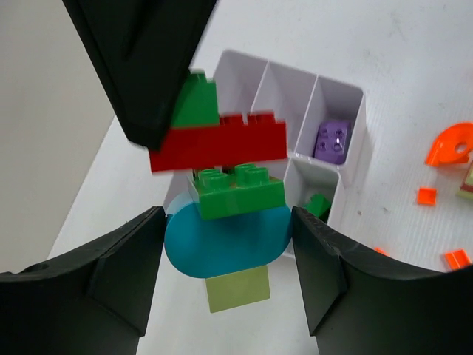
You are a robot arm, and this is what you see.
Seen from the camera, does the green lego at (196, 109) have to move closer or farther to get over to the purple lego at (334, 134)? farther
what's the camera-frame offset from the green lego at (196, 109) to the green brick at (239, 288) (left/right, up/down, forward/back)? (in inches) 0.7 inches right, then 3.3 inches down, then 0.7 inches forward
In screen terms, is the purple lego at (334, 134) up or down from the green brick at (239, 288)? up
Which side of the image would the purple lego at (334, 134) move toward on its way to the green brick at (239, 288), the left or the right? left
